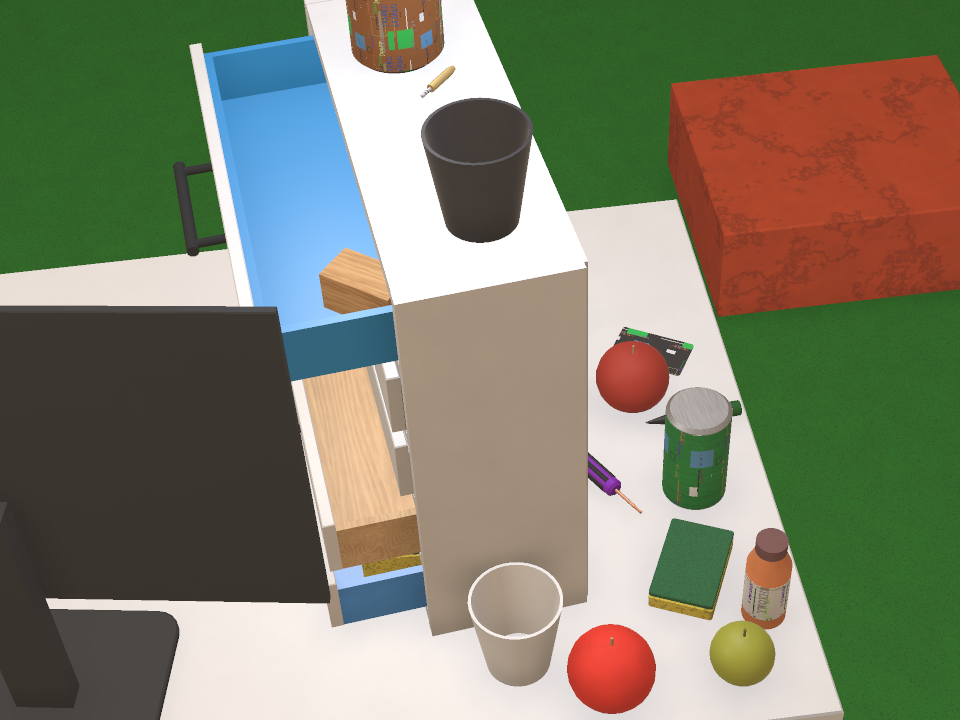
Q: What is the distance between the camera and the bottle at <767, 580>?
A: 1.49 m
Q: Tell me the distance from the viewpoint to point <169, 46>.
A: 3.78 m
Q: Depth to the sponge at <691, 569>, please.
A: 1.57 m
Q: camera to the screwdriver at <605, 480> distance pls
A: 1.66 m
